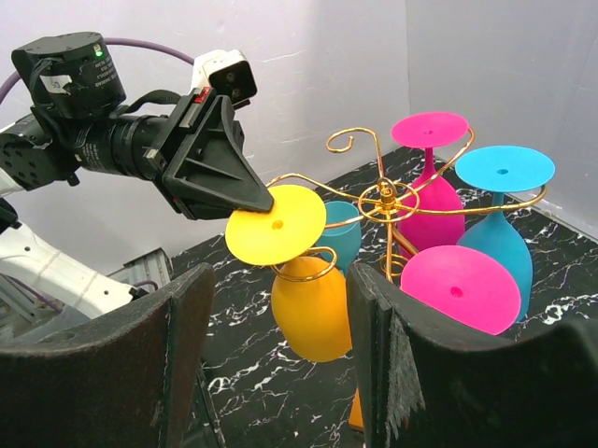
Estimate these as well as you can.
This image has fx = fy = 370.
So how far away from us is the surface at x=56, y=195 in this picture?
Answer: Approximately 730 millimetres
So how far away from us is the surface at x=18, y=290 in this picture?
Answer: Approximately 772 millimetres
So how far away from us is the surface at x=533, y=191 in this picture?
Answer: Approximately 750 millimetres
